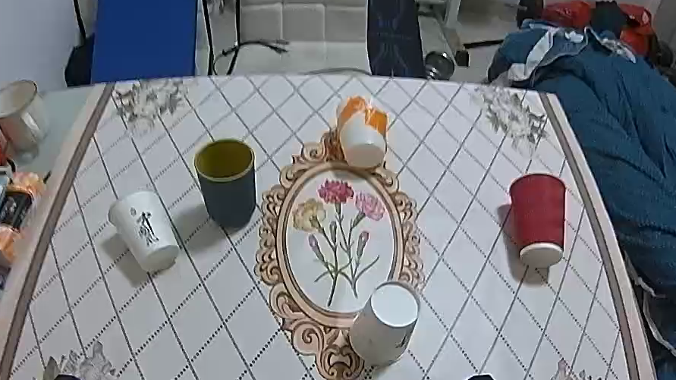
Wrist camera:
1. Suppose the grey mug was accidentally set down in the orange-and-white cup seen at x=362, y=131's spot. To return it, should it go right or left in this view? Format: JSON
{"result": "left"}
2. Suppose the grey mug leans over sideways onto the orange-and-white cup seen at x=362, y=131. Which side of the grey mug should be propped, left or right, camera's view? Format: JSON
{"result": "right"}
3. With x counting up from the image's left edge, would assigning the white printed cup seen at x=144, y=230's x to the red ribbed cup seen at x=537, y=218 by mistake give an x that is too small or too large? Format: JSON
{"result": "too small"}
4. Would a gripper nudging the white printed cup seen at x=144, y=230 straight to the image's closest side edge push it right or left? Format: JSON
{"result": "left"}
